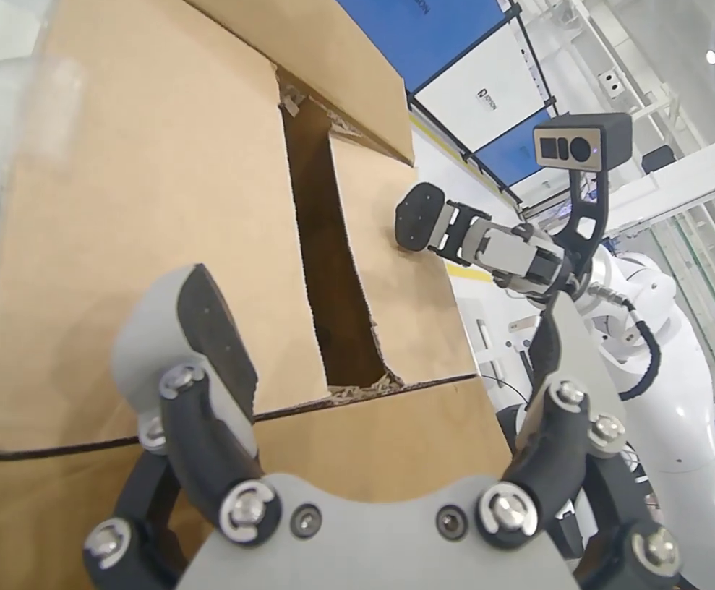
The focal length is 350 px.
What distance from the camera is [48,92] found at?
130 mm

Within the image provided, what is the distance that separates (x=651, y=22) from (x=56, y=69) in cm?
1072.7

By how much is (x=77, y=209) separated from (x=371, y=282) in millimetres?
179

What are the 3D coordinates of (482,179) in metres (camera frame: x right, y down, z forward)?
(1.683, -1.553, 4.492)

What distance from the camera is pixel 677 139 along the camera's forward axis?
640.8 centimetres

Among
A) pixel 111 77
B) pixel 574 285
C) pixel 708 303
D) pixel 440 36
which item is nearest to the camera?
pixel 111 77

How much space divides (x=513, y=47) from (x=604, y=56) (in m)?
6.632

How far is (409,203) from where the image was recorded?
29.1 cm

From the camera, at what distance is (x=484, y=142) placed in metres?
3.849

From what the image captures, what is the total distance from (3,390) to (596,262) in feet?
1.176

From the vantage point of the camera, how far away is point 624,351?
0.306 metres

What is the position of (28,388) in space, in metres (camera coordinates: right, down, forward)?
(-0.098, 0.028, 0.104)

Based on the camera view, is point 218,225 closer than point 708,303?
Yes

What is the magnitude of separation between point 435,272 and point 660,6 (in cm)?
1062.1

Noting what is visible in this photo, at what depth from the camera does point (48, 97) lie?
13.0cm

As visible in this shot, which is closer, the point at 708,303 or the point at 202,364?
the point at 202,364

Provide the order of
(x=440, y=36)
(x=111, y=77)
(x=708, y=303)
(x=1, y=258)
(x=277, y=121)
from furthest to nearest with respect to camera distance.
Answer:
(x=708, y=303), (x=440, y=36), (x=277, y=121), (x=111, y=77), (x=1, y=258)

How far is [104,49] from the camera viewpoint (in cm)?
15.1

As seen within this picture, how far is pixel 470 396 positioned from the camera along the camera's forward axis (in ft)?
0.914

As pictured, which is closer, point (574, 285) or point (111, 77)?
point (111, 77)

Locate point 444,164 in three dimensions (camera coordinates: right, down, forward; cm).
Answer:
(89.5, -133.5, 342.7)

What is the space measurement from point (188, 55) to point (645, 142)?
31.946 feet

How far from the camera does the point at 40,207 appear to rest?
0.390 ft
